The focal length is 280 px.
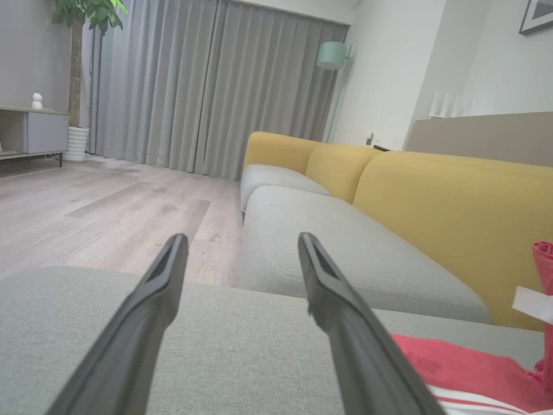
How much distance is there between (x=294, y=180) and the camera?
2.038 metres

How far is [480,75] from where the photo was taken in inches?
68.46

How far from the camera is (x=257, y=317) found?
0.359m

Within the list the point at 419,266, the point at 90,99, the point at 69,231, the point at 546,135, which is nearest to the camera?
the point at 419,266

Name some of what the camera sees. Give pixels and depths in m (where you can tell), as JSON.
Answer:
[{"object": "yellow backrest", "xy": [477, 202], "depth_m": 0.880}, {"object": "garment", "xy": [454, 368]}]

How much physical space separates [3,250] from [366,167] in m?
1.765

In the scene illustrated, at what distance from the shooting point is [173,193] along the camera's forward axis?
233.0 cm

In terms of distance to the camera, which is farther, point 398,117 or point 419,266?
point 398,117

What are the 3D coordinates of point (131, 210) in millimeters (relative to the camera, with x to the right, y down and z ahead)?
(-925, 14, 1701)

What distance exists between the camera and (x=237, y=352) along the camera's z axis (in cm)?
28.3

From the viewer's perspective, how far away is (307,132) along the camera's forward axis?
3.655m

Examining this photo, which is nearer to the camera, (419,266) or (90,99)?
(419,266)

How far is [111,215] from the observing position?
60.82 inches

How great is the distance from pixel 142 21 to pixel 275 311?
3881 mm

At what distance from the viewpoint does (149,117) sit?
3342 mm

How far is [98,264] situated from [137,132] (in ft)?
9.193

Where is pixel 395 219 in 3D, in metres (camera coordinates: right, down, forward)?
(0.497, 0.051, 1.255)

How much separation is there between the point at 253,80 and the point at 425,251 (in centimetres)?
303.7
